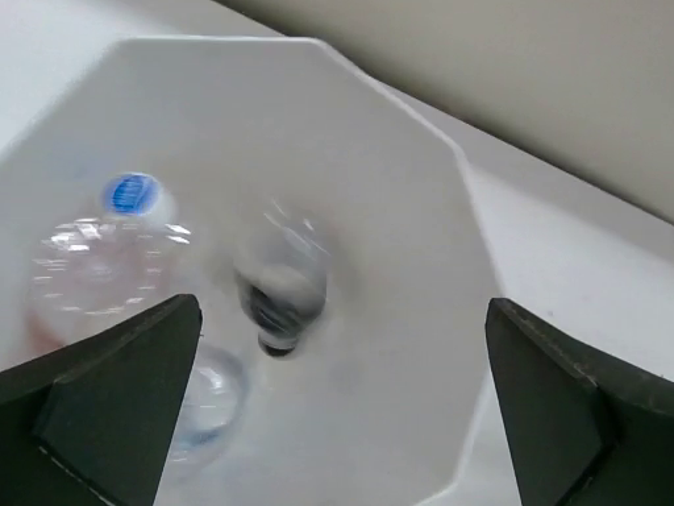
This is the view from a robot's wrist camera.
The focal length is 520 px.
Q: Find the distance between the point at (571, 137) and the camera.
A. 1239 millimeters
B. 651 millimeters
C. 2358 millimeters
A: B
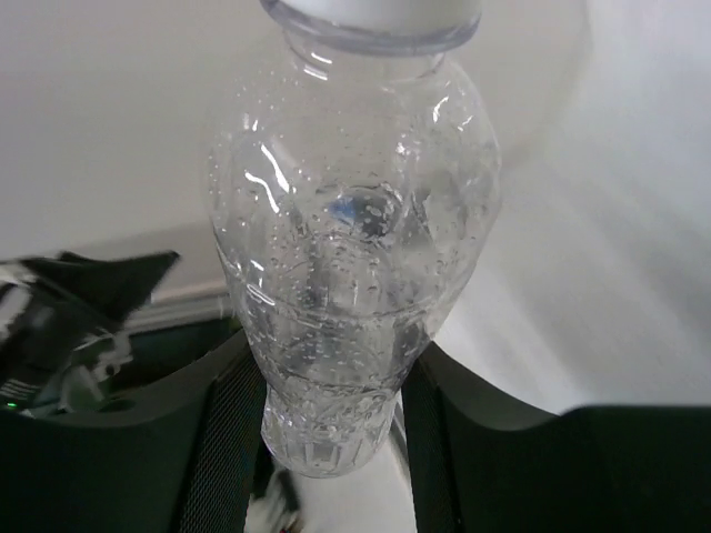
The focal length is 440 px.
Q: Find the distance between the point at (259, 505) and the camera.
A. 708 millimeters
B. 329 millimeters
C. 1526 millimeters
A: A
